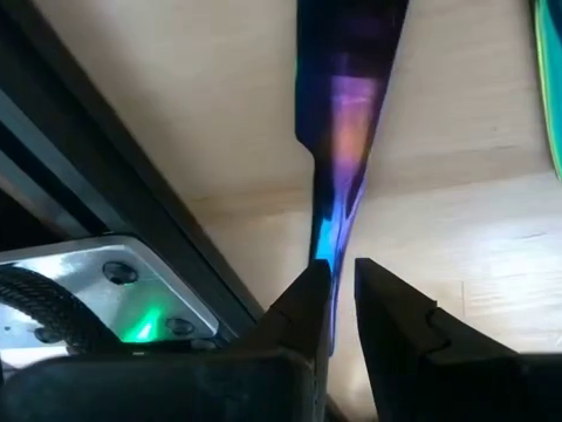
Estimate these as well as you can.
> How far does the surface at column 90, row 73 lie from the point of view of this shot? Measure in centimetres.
9cm.
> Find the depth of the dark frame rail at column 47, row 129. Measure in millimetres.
87mm.
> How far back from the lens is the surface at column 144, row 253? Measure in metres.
0.11m.
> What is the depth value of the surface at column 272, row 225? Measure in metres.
0.12m.
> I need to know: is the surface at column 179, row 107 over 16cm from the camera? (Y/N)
N.
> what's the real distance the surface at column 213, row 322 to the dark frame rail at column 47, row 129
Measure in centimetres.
8cm.
